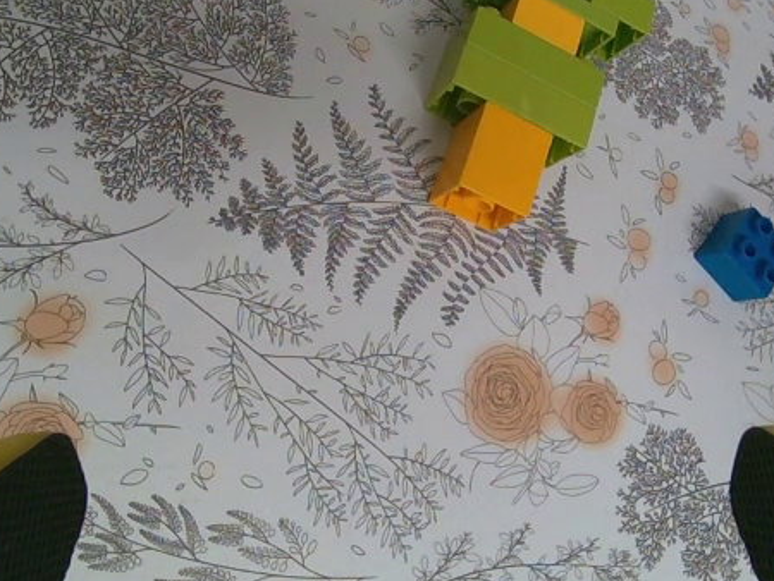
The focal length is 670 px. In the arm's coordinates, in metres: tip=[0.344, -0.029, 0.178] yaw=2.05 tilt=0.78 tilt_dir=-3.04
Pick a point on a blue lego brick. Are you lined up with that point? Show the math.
Blue lego brick: pixel (743, 253)
Where the gripper would land if lowered straight down: (251, 420)
Error right in the picture: about 0.222 m
Error up in the picture: about 0.071 m
Picture right, in the arm's axes = (cos(yaw), sin(yaw)) = (cos(2.05), sin(2.05)) = (-0.461, 0.887)
Picture up, in the arm's axes = (-sin(yaw), cos(yaw)) = (-0.887, -0.461)
Move = error right * picture right + error up * picture up = 0.222 * (-0.461, 0.887) + 0.071 * (-0.887, -0.461) = (-0.165, 0.164) m
New position = tip + move = (0.344, -0.029) + (-0.165, 0.164) = (0.179, 0.135) m
Length of the move = sqrt((-0.165)^2 + 0.164^2) = 0.233 m
Lined up (within 0.02 m)? 0.233 >= 0.02, so no
